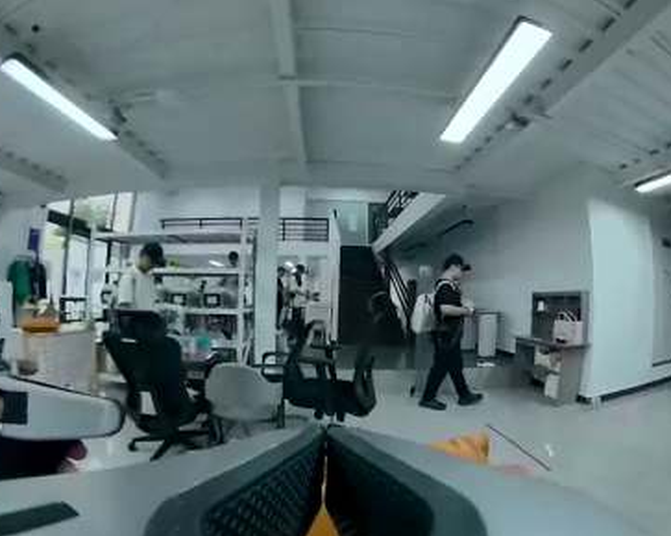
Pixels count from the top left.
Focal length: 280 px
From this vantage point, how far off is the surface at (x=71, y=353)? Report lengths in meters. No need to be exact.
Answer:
2.1 m.
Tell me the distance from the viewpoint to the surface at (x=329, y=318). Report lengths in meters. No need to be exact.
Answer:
5.2 m.
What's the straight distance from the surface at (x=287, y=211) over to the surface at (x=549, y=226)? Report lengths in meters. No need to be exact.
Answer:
4.9 m.
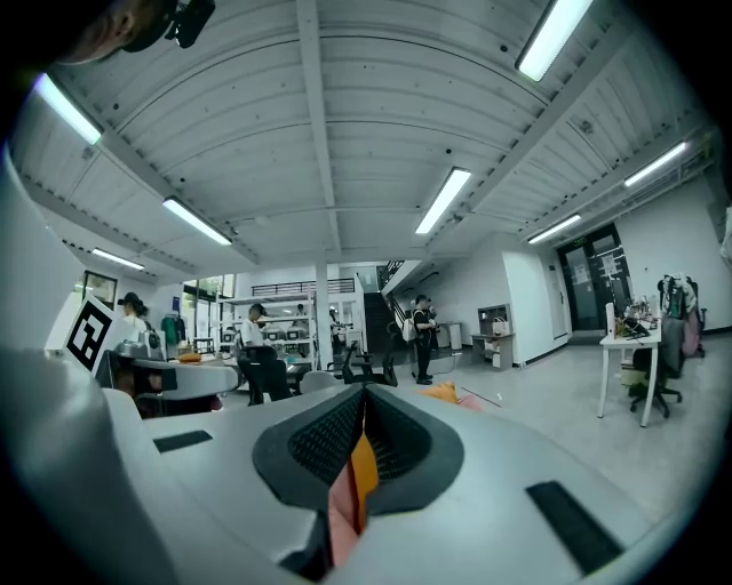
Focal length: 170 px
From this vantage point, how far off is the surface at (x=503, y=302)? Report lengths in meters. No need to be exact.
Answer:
3.0 m.
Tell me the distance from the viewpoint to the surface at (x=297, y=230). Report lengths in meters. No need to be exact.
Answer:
2.8 m.
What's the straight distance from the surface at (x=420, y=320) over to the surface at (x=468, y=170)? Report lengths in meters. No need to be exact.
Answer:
2.5 m.
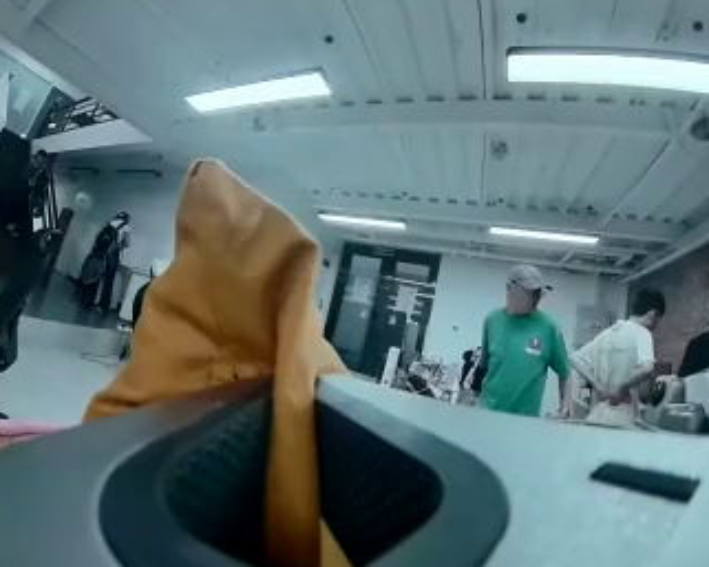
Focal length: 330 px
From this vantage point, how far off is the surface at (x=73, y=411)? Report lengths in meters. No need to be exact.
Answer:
1.9 m.
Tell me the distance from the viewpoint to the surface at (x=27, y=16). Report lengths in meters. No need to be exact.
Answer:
1.2 m.
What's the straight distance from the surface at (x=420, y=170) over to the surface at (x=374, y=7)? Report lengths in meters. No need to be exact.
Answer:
2.1 m.
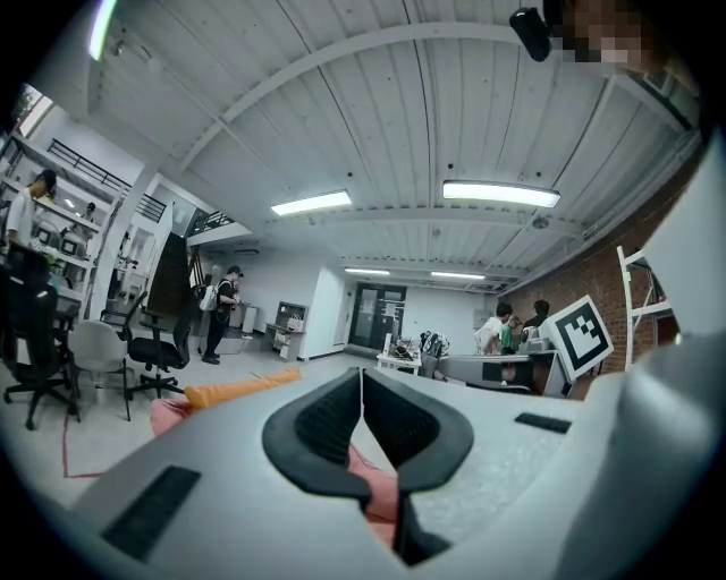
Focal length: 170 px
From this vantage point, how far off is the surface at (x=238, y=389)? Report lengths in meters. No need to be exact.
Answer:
0.4 m.
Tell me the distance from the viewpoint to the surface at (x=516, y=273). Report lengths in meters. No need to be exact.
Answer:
3.3 m.
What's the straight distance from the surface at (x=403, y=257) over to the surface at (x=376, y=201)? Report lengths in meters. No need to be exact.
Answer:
2.1 m.
